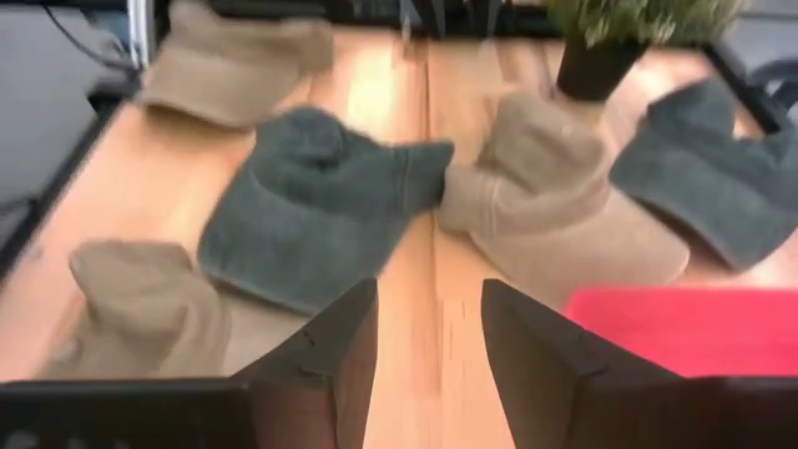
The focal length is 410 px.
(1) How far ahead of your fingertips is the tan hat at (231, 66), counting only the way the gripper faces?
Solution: Close to 366 mm.
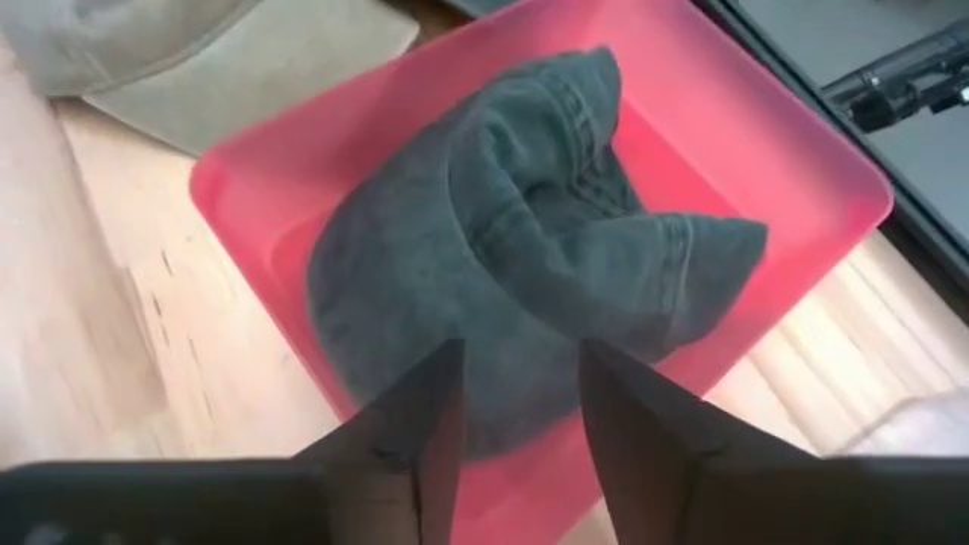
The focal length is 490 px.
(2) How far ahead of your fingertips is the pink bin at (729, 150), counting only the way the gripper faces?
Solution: Close to 190 mm.
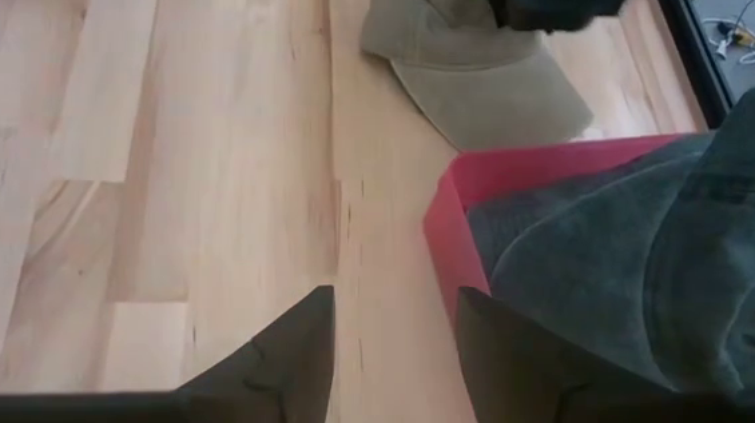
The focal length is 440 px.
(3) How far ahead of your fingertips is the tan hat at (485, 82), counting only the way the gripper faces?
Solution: Close to 287 mm.
